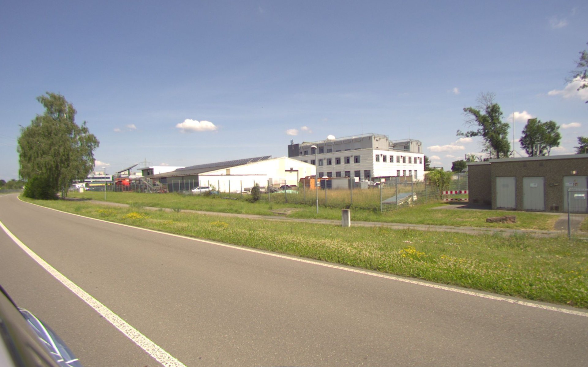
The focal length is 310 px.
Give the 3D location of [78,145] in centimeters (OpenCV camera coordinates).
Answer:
(-3235, -554, 4686)

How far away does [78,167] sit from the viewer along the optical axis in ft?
143

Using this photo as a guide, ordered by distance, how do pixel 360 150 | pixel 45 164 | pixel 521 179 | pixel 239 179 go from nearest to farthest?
pixel 521 179 → pixel 45 164 → pixel 239 179 → pixel 360 150

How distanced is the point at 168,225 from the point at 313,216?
11.9 m

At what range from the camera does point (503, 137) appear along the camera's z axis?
6017 centimetres

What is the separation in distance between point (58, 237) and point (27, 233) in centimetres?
226

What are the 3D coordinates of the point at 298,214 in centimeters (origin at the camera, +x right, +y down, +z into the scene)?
(66, 229, 2266)

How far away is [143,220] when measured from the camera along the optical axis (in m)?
13.0

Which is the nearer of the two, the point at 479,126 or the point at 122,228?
the point at 122,228

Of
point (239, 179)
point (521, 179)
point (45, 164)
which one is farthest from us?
point (239, 179)

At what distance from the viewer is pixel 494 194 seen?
23184mm

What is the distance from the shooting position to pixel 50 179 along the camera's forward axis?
45256 mm

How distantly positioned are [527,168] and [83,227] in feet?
80.4

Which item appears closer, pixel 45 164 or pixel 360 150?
pixel 45 164

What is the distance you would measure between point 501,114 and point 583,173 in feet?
172

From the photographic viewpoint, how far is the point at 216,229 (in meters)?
9.87

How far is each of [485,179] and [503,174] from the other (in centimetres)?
371

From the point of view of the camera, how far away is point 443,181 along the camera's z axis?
92.3ft

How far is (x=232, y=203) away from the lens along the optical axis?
30378 millimetres

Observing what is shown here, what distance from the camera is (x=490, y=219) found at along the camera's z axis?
16.4 m

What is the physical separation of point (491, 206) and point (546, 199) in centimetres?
427

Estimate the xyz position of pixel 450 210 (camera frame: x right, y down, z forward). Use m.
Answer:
(10.96, 1.88, 20.78)

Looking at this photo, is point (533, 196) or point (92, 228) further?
point (533, 196)
